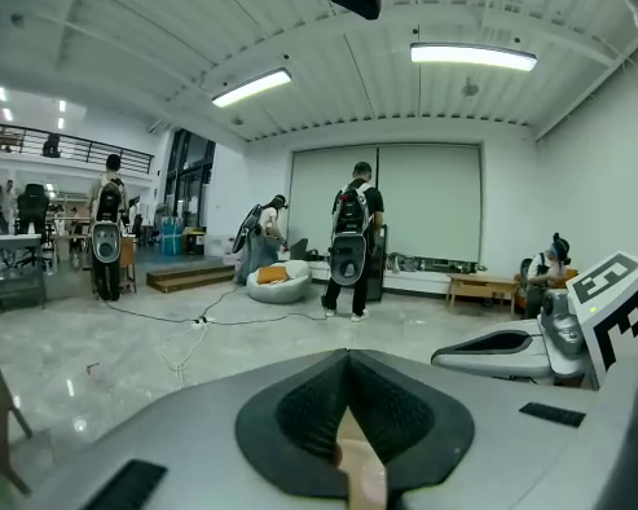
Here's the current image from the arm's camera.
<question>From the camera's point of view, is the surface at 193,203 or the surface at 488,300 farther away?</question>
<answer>surface at 193,203</answer>
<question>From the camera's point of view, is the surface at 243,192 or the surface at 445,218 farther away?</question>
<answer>surface at 243,192</answer>
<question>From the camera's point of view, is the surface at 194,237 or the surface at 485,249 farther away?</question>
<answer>surface at 194,237</answer>
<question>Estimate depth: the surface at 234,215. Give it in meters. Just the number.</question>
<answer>4.62</answer>
